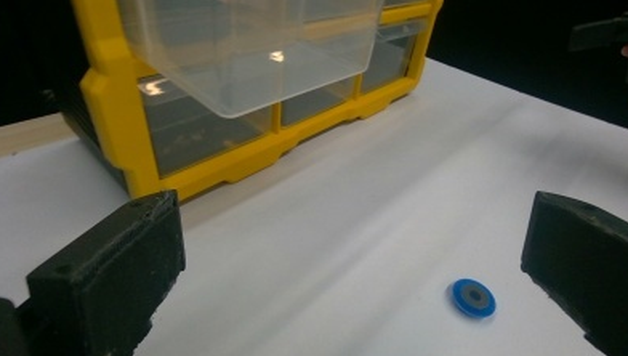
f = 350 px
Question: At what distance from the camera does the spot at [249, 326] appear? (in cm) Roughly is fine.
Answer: Estimated at 21 centimeters.

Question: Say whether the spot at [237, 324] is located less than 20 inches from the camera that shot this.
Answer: yes

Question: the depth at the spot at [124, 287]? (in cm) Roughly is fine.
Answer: 6 centimeters, roughly.

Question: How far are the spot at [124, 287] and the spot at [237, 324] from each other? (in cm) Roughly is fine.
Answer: 16 centimeters or so.

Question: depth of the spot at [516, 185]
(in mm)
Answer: Depth: 350 millimeters.

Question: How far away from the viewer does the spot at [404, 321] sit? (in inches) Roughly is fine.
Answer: I'd say 9 inches.

